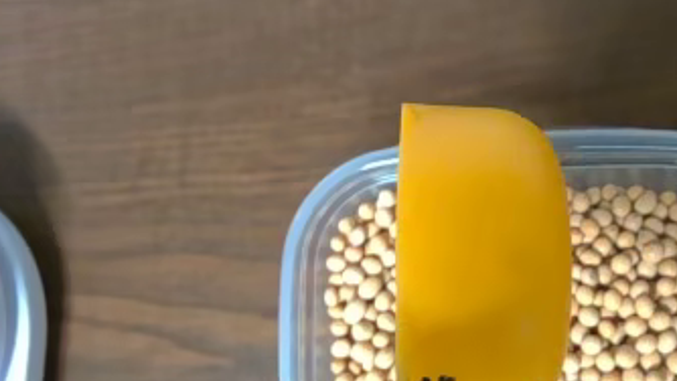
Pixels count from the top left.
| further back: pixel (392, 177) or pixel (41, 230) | pixel (41, 230) |
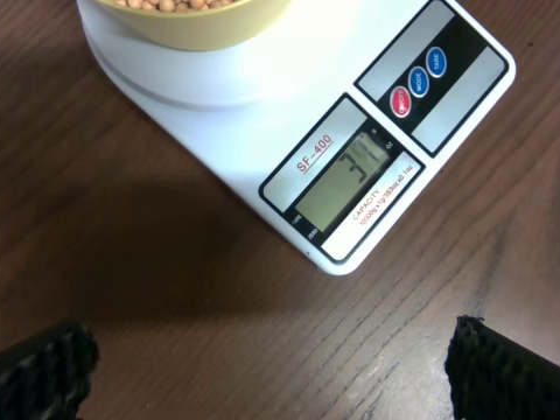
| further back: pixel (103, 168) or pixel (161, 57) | pixel (103, 168) |
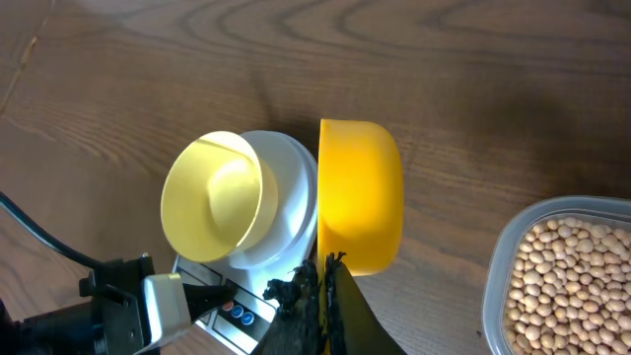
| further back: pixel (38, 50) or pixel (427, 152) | pixel (38, 50) |
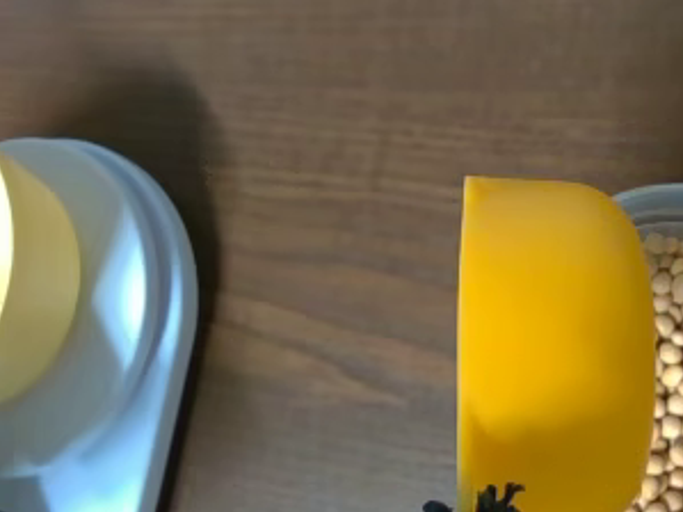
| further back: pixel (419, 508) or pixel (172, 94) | pixel (172, 94) |
